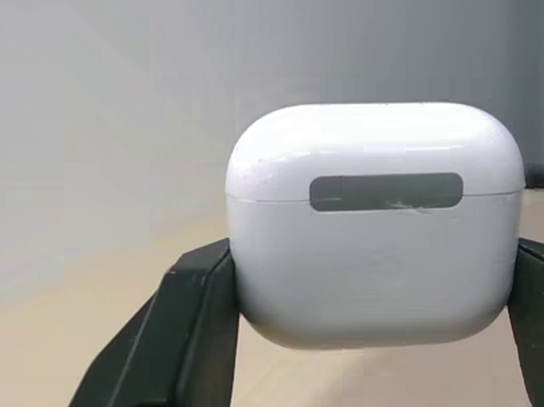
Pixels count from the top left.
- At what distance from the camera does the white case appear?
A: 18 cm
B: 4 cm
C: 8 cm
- C: 8 cm
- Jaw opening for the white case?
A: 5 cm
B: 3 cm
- A: 5 cm
